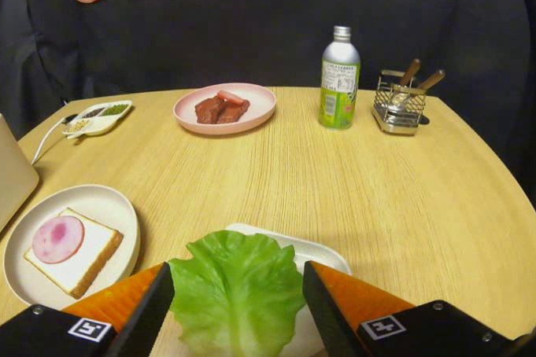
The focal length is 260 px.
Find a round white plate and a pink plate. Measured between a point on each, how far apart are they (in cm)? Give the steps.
Round white plate: pixel (94, 201), depth: about 30.2 cm
Pink plate: pixel (249, 91), depth: about 53.5 cm
Difference in the image plane: about 31.7 cm
Depth difference = 53.5 - 30.2 = 23.3 cm
Total distance = sqrt(difference in the image plane^2 + depth difference^2) = sqrt(31.7^2 + 23.3^2) = 39.3 cm
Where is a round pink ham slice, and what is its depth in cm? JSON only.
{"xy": [60, 233], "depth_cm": 23.1}
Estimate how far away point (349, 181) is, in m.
0.31
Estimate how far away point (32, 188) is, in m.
0.33
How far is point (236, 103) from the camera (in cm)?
47.4
